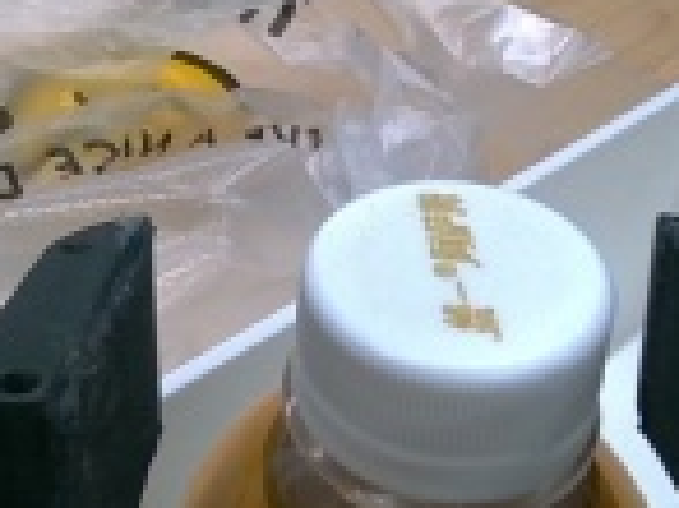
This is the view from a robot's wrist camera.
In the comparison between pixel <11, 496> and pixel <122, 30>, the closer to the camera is pixel <11, 496>.
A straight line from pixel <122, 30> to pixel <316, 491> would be 28.6 cm long.
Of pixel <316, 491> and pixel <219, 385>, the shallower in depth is pixel <316, 491>.
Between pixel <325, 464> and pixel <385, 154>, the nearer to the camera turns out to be pixel <325, 464>.
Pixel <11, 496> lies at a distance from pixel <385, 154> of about 28.1 cm.
